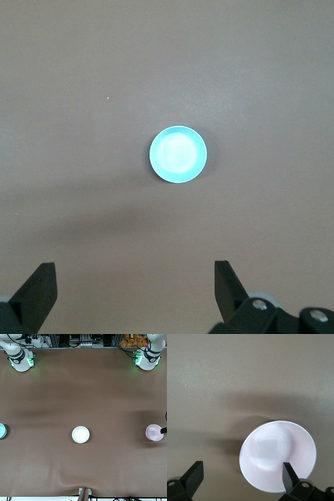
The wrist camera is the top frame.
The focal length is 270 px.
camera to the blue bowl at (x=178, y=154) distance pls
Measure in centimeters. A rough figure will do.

Roughly 59 centimeters

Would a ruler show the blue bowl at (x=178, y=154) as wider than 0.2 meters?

No

